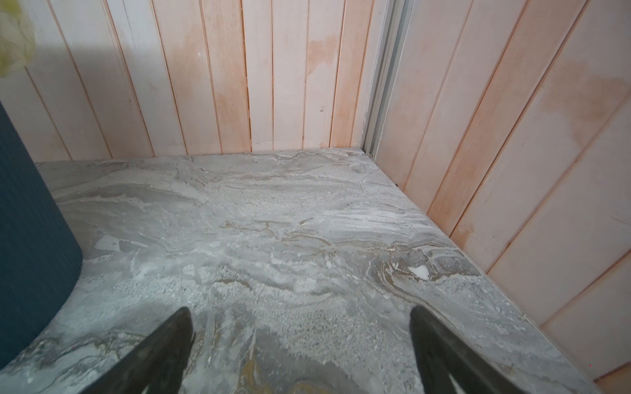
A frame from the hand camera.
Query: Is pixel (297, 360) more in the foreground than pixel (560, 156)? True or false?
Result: true
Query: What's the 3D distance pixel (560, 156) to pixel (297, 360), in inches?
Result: around 12.6 inches
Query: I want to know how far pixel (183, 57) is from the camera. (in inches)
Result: around 15.6 inches
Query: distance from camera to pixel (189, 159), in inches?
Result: around 16.7 inches
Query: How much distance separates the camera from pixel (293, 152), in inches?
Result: around 18.6 inches
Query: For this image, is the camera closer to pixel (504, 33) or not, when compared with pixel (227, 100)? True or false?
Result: true
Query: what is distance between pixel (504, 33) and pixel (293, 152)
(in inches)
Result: around 13.7 inches
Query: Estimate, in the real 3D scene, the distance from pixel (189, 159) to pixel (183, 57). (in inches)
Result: around 6.7 inches
